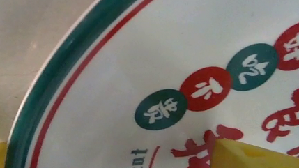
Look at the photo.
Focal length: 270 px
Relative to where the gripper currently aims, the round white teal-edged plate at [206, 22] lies two centimetres right and five centimetres up.
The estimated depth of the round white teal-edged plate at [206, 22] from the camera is seven centimetres.
